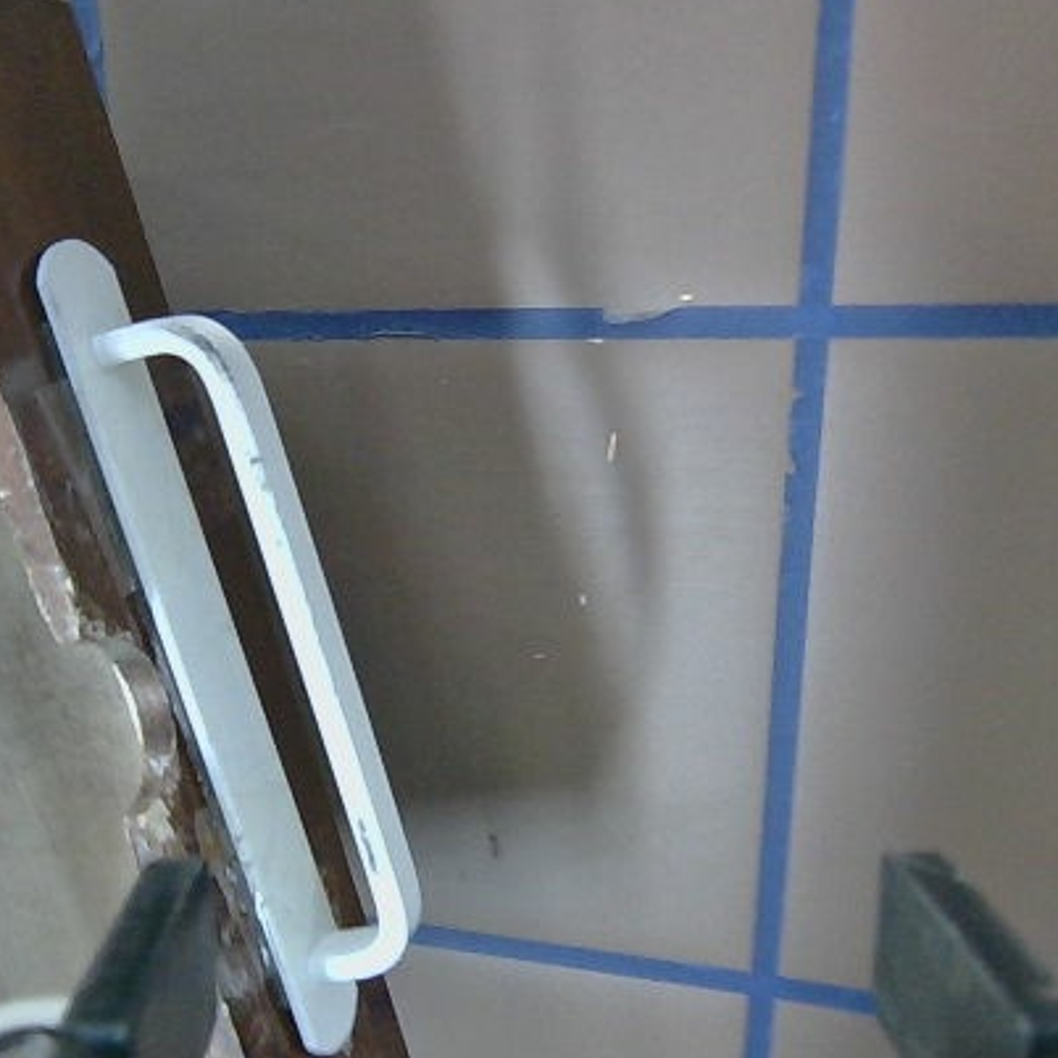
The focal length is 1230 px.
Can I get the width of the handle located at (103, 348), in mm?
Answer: 39 mm
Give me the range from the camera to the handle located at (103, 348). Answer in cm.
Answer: 26.8 cm
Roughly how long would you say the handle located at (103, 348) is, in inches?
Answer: 6.4 in
